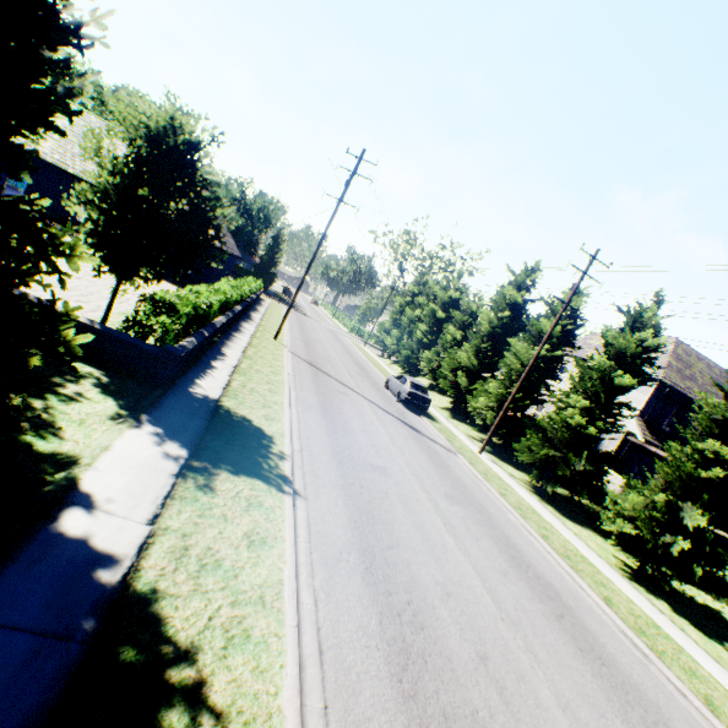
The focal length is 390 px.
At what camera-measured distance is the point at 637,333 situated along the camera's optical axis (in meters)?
17.8

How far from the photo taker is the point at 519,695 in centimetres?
570

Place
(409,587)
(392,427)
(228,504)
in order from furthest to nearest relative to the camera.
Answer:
(392,427) → (409,587) → (228,504)

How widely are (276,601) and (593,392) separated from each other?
18.3 metres

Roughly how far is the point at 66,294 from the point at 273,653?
1362cm

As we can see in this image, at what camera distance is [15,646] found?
10.5 feet

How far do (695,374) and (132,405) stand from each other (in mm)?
33476

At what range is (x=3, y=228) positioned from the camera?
486 cm

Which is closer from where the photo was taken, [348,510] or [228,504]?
[228,504]

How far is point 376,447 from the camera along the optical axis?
13681mm

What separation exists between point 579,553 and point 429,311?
99.4 ft

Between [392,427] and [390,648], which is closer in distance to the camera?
[390,648]

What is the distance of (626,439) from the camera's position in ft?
80.2

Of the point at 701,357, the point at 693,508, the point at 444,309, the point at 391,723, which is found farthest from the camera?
the point at 444,309

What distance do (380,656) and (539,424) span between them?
1731 centimetres

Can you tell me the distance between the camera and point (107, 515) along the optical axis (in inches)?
196

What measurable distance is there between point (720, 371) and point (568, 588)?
30.0m

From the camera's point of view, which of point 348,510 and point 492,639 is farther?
point 348,510

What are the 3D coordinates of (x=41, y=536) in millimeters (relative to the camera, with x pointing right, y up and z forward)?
(-3617, -1933, 4253)

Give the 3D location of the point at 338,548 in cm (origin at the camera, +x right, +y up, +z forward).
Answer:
(-46, -334, 699)

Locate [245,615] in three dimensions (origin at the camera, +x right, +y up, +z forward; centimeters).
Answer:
(-142, -302, 457)

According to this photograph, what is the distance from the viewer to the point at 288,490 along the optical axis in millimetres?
7795

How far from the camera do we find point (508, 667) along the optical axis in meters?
6.17
